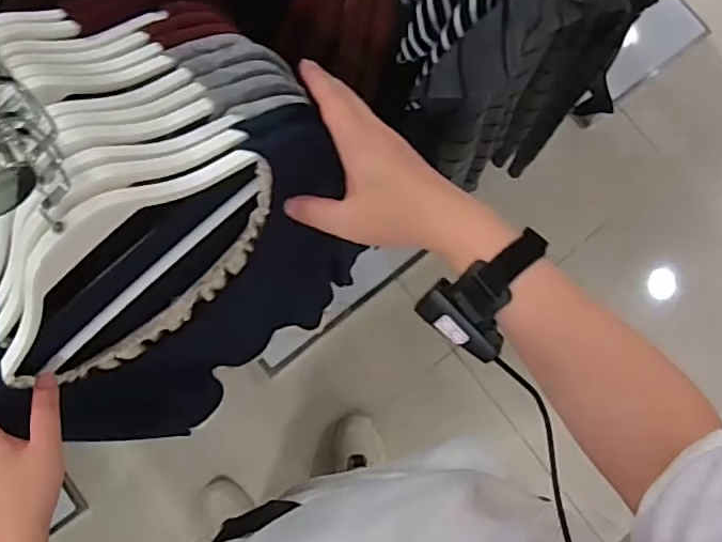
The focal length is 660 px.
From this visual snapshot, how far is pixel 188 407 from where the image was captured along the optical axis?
877 millimetres

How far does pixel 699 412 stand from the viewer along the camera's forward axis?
370 mm

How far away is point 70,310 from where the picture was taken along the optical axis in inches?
17.03

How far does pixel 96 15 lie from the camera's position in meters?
0.460

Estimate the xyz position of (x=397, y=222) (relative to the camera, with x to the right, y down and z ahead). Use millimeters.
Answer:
(25, -34, 461)

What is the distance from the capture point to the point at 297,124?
497mm

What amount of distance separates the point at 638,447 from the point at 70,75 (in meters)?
0.455

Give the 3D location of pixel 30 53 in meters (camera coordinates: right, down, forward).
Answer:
(-0.232, -0.153, 0.403)

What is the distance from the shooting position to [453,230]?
45.7 cm

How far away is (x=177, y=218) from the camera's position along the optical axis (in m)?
0.447

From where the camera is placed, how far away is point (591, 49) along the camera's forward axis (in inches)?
29.97

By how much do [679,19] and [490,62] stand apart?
1587mm

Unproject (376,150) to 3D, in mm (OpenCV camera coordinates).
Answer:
(11, -85, 460)

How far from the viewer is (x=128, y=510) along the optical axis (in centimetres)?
147.1

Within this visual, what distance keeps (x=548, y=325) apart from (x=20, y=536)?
0.393m
